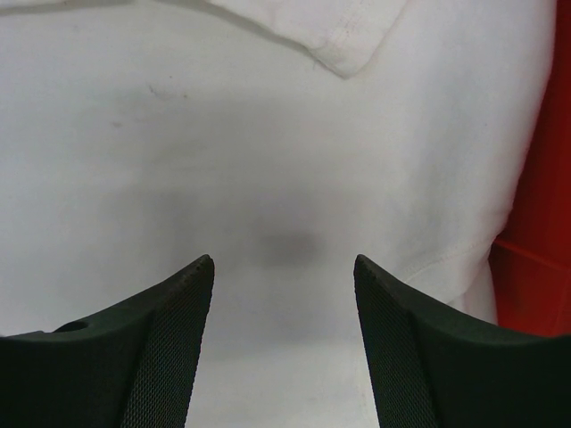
Depth to pixel (194, 135), please. Reply in plain English. Answer: The depth is 17 cm.
Along the viewing direction, how far away is pixel (159, 273)? Reply in plain English. Answer: I'd estimate 18 cm.
How far away from the viewer does pixel (467, 212) sit? Reply in plain English. Answer: Pixel (467, 212) sits about 17 cm away.
